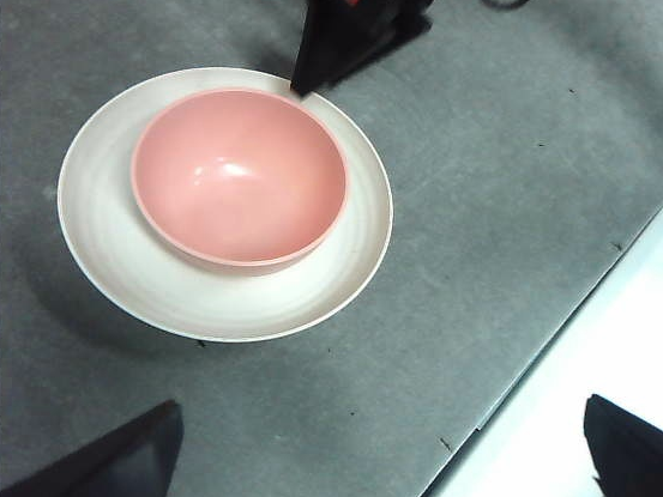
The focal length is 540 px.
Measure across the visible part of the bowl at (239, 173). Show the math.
Physical size ≈ 12.4 cm
Opposite edges: (132, 177), (347, 177)
Apparent size = 347 − 132 = 215 px
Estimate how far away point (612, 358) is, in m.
0.390
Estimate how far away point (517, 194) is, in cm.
43.2
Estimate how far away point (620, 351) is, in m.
0.394
